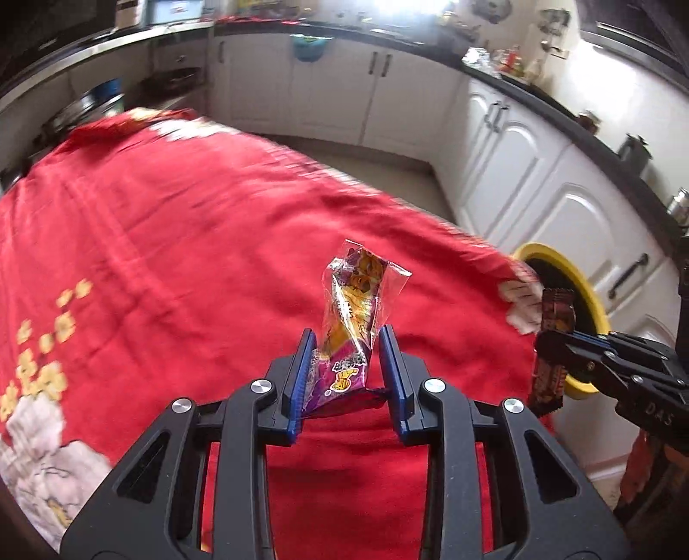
Q1. Checking: how far is pixel (368, 418) from pixel (547, 351)? [cm] Tell me briefly.
A1. Roughly 11.0 cm.

Q2. Check if pixel (532, 145) is closer to camera than pixel (338, 441).
A2. no

Q3. Range to pixel (367, 264)? [cm] Tell me briefly.
A3. It's about 12.7 cm away.

